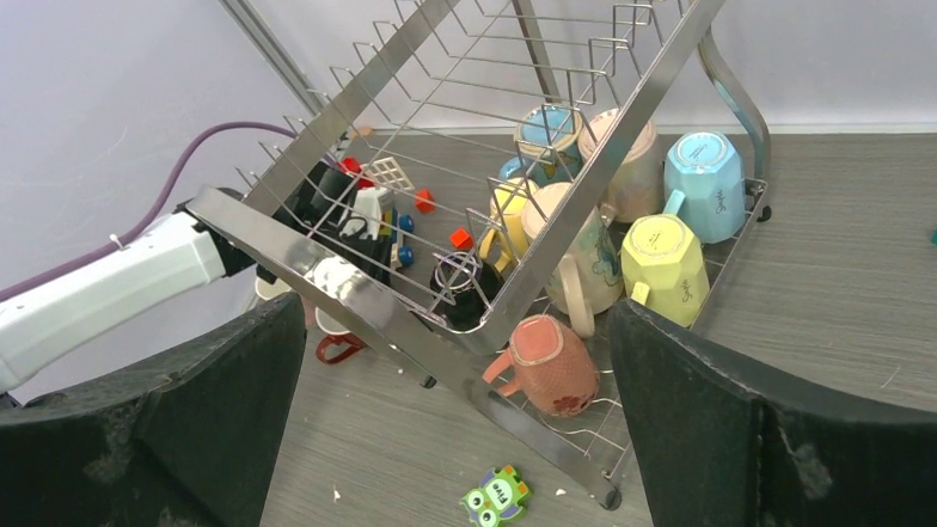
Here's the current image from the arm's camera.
1. After turning this image a quarter turn clockwise, is the light blue cup located at 704,179 above or below the pale pink cup located at 546,356?
a: below b: above
a: below
2. In the camera's image, would moving the pale pink cup located at 546,356 straight to the left head it toward the light blue cup located at 704,179?
a: no b: yes
a: no
3. A graduated filter darkens the photo progressively toward its bottom edge. Which of the pale pink cup located at 546,356 or the light blue cup located at 704,179 gets darkened more?
a: the pale pink cup b: the light blue cup
a: the pale pink cup
4. Trimming the image upward from its lower edge, which of the pale pink cup located at 546,356 or the yellow cup located at 662,252 is the last to be trimmed off?
a: the yellow cup b: the pale pink cup
a: the yellow cup
